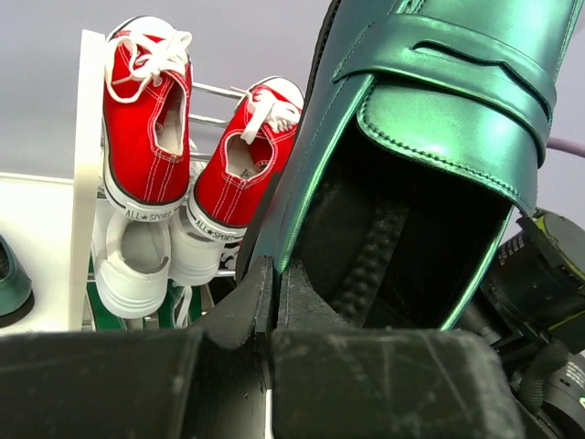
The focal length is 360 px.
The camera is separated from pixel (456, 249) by 16.9 cm.
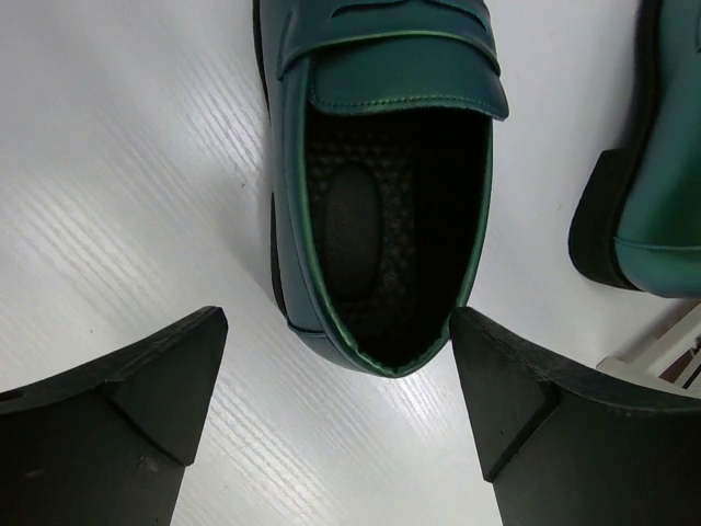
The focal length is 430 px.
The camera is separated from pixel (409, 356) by 16.7 cm.
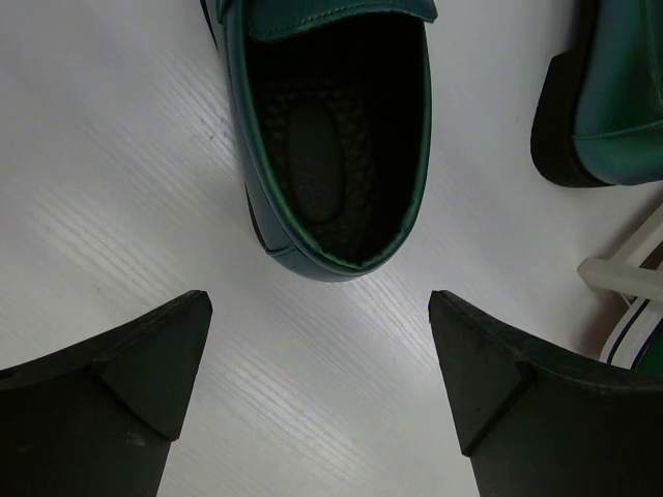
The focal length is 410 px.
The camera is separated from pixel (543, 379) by 7.2 cm.
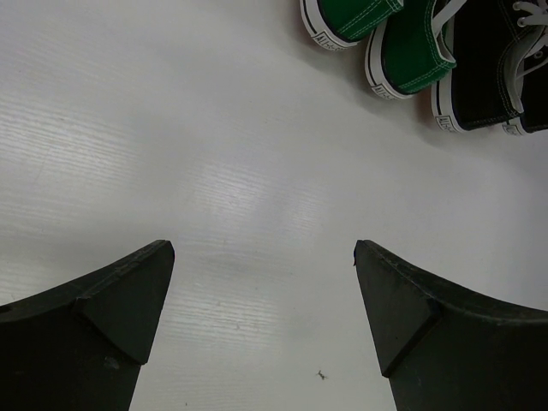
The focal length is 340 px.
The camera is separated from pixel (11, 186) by 22.8 cm.
